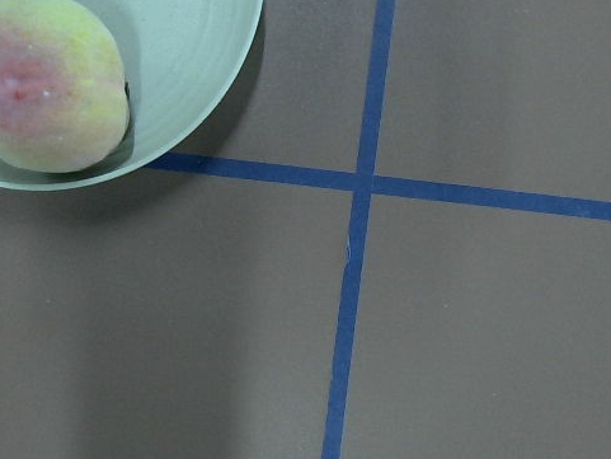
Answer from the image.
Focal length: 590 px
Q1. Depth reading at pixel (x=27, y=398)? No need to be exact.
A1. 33cm

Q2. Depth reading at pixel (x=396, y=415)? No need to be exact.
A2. 33cm

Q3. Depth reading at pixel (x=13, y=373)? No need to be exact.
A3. 33cm

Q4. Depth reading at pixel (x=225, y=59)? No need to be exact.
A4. 31cm

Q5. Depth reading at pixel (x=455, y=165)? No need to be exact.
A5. 33cm

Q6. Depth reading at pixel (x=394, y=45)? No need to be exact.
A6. 34cm

